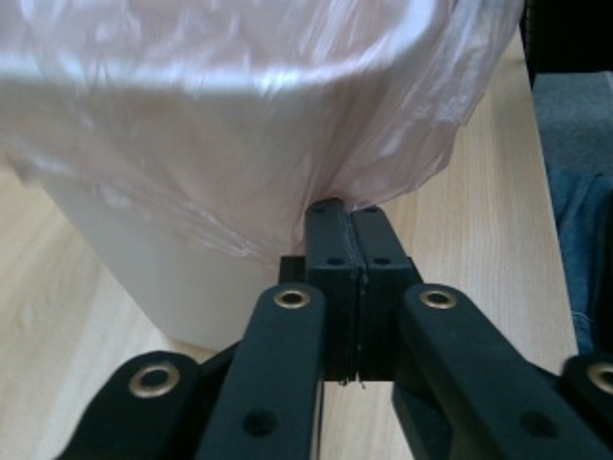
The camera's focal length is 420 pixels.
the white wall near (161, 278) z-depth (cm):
16
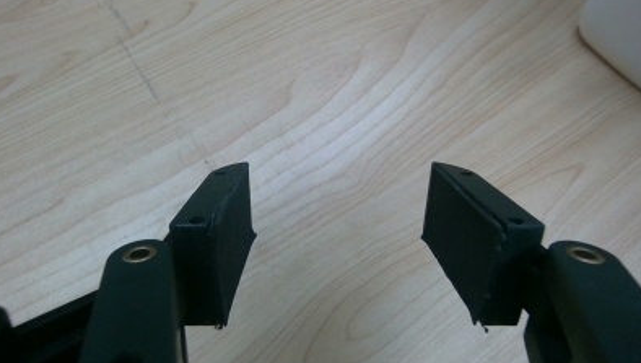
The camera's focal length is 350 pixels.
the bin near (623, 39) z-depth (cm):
21
